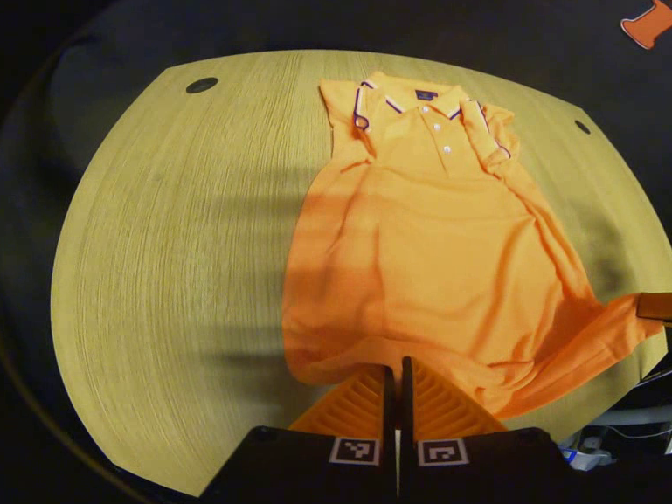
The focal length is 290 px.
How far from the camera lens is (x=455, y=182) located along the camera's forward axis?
0.934ft

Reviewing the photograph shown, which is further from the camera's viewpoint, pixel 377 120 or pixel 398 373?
pixel 377 120

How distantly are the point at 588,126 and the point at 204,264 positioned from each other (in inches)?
35.91

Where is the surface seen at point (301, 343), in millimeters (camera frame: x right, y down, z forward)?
(-29, 79, 204)

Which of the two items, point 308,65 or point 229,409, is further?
point 308,65

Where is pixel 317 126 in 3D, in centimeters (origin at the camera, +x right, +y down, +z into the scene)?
(-3.0, -17.7, 31.8)

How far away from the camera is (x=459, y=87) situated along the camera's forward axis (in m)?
0.38

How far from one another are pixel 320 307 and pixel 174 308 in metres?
0.13

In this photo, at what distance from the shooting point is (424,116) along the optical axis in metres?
0.34

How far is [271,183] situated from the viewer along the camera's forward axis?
0.27 metres

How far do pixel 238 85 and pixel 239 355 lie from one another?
0.44m

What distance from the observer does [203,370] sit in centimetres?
19.5

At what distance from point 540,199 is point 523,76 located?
1.666 feet

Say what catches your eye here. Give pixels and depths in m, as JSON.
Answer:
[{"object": "wooden table", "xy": [186, 235], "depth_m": 0.244}, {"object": "orange polo shirt", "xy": [431, 244], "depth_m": 0.249}]

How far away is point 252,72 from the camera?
385 millimetres

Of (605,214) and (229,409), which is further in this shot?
(605,214)

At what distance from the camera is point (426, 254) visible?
24.5cm

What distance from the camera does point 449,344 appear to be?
8.17 inches
